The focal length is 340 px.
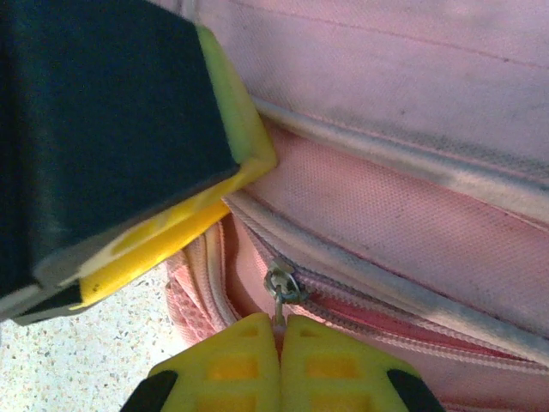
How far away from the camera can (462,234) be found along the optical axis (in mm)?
96

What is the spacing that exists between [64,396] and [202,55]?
224 millimetres

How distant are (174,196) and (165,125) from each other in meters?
0.013

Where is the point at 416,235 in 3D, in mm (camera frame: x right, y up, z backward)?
(41, -8, -99)

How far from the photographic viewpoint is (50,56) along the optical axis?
0.053 metres

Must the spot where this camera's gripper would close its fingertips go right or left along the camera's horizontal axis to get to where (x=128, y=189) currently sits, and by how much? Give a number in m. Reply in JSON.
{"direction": "left", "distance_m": 0.026}

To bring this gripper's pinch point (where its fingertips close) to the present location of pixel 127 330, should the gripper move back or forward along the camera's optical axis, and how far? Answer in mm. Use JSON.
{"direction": "forward", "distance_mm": 104}

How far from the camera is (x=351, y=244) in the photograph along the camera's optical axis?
4.05 inches

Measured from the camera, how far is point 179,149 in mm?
63

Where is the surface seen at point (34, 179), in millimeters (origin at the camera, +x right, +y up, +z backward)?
(-37, 5, -51)

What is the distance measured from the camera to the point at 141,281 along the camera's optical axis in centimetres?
19.9

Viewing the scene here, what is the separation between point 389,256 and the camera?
100mm

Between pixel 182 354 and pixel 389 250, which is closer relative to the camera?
pixel 182 354

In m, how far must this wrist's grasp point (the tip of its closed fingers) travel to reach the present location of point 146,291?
0.131

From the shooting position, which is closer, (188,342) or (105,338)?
(188,342)

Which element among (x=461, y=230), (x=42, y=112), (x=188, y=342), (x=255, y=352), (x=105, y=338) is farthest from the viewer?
(x=105, y=338)

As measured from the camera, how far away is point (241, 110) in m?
0.077

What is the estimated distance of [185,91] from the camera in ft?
0.221

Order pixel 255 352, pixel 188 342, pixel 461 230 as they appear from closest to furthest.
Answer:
pixel 255 352
pixel 461 230
pixel 188 342

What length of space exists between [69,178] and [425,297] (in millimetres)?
95

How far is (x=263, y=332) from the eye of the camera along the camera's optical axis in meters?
0.080

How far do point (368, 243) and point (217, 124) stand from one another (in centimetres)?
5.8

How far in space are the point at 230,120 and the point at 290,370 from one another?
2.06 inches

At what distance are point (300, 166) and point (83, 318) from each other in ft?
0.583

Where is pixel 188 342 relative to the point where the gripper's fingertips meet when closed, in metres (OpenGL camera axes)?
(-0.047, -0.034, -0.080)

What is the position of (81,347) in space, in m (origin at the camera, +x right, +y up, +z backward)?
(-0.118, -0.084, -0.203)

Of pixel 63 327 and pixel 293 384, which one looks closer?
pixel 293 384
